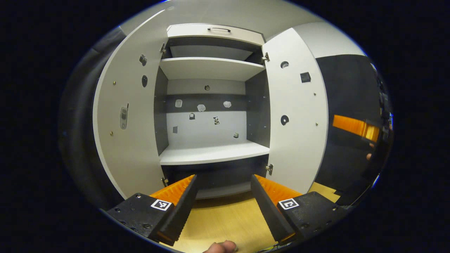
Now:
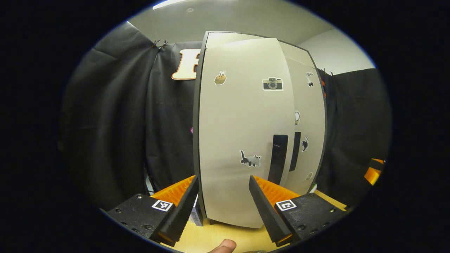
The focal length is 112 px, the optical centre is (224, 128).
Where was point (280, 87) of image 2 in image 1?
moved
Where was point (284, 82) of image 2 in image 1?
moved
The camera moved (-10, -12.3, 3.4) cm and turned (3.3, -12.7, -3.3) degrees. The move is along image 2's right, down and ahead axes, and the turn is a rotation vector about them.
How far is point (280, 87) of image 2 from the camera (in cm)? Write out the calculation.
In image 1: it moved, so can't triangulate
Depth ≈ 23.2 cm
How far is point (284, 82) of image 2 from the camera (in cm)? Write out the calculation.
In image 1: it moved, so can't triangulate
Depth ≈ 22.7 cm
